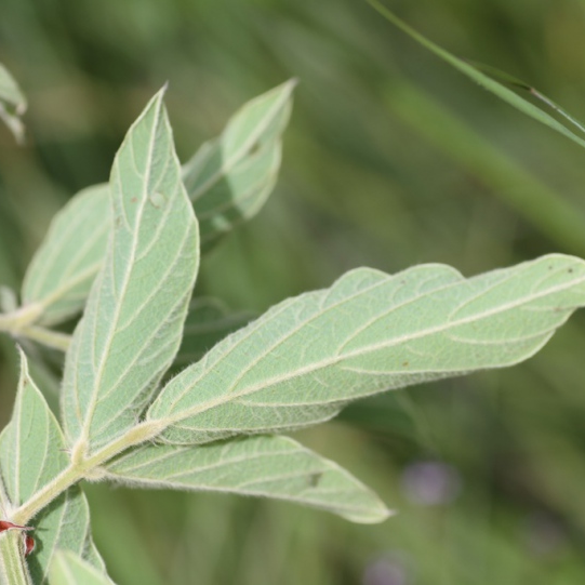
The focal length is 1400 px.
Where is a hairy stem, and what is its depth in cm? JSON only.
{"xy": [83, 468], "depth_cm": 16.7}
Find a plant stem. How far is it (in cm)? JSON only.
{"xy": [22, 327], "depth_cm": 20.7}
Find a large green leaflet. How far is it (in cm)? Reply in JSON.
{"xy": [371, 345], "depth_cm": 16.0}
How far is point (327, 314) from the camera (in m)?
0.162
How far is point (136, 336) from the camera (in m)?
0.167
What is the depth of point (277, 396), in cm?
16.2
